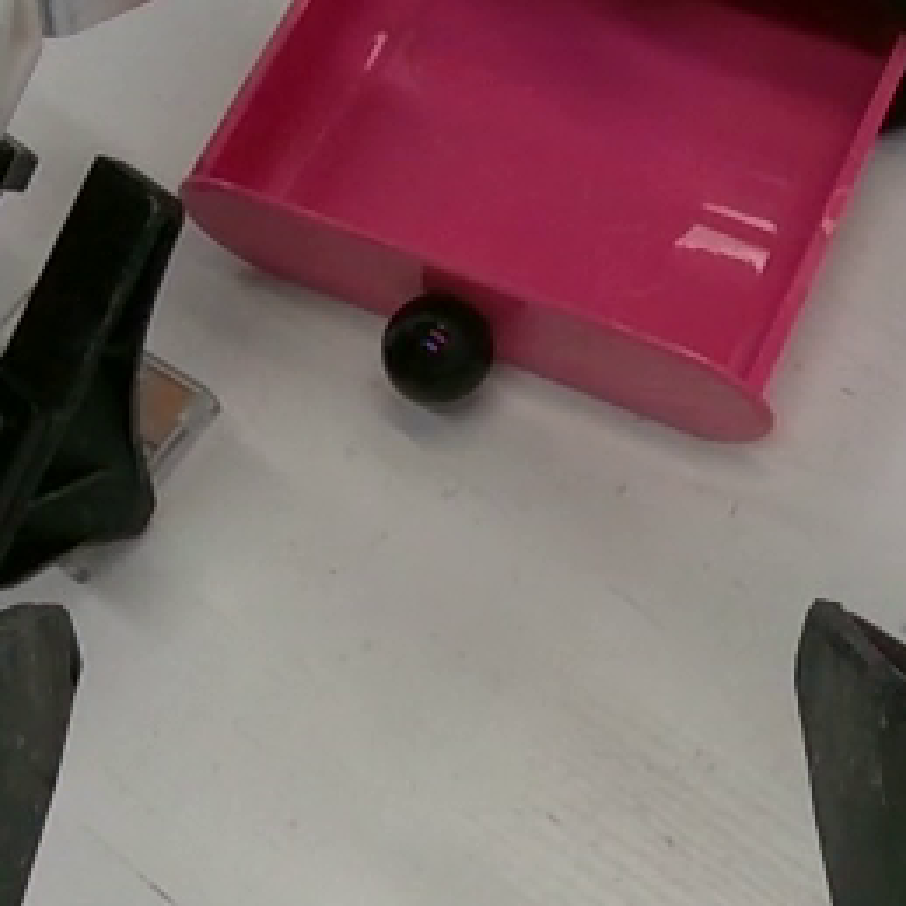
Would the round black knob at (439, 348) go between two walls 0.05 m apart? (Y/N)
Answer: Y.
